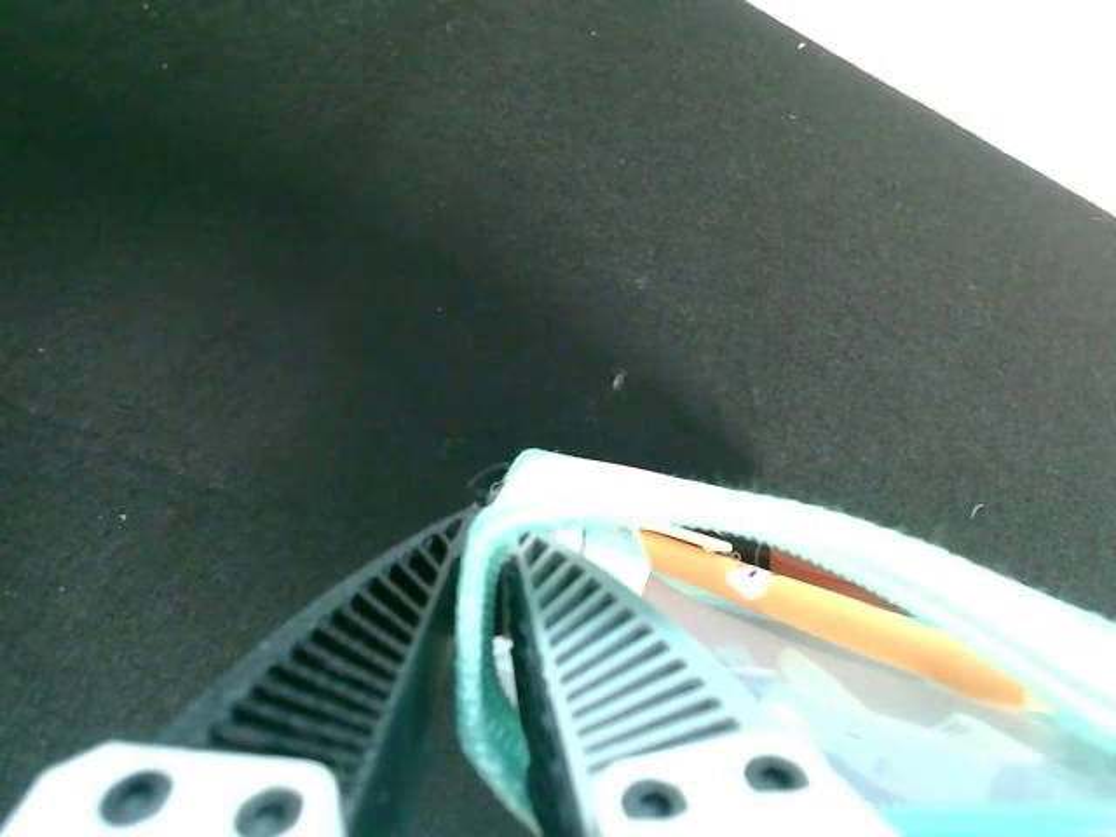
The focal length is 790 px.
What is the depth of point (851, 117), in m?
0.28
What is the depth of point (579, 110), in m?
0.26
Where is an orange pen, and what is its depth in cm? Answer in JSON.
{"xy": [858, 626], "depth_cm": 17.7}
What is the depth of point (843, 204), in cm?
27.7
